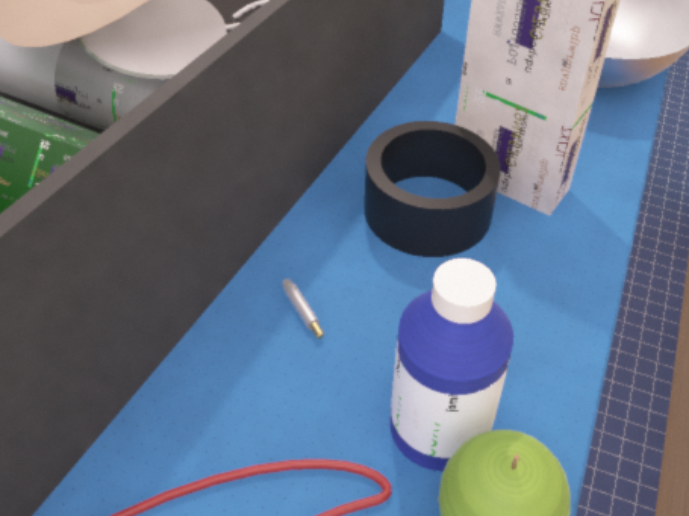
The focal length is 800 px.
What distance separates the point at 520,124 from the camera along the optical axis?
559 millimetres

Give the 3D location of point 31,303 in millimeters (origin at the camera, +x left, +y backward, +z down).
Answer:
(138, -377, 19)

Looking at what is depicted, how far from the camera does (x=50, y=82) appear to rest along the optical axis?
0.606 m

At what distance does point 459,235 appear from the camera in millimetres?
555

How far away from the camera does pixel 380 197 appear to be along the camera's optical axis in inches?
21.67

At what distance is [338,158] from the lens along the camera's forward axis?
64.0cm

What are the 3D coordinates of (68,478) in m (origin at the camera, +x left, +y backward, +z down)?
(0.145, -0.459, 0.116)

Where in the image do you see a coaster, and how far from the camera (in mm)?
(158, 35), 568 mm

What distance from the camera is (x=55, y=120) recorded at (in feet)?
1.846

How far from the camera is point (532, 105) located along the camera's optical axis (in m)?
0.542

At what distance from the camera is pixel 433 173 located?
62.2cm

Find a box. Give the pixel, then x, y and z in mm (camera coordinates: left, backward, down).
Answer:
(535, 62), at (-128, -518, -131)

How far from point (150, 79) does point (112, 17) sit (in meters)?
0.077
